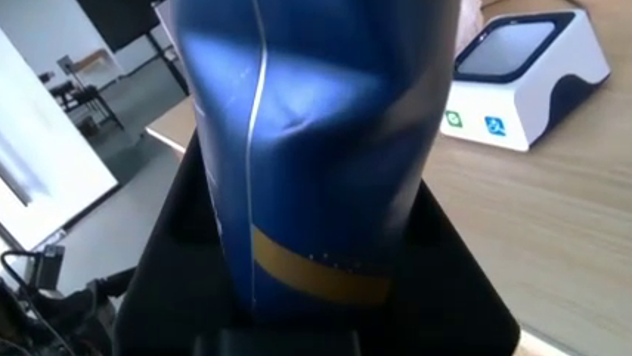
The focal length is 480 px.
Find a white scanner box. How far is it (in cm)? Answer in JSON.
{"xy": [530, 67], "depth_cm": 36.6}
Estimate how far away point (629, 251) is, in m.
0.27
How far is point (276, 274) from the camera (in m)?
0.06
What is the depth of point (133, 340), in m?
0.07
